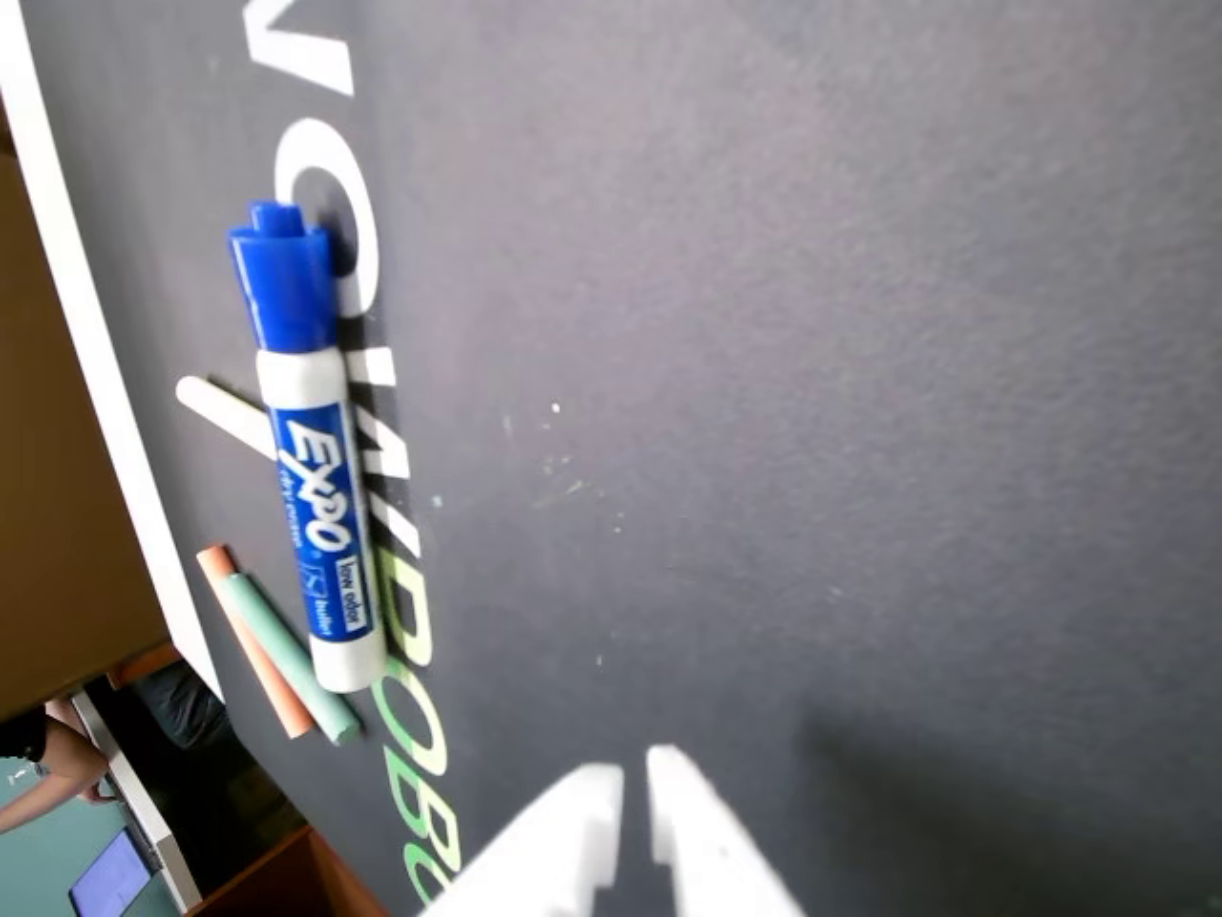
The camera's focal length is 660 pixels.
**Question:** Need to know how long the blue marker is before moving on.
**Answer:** 11.9cm.

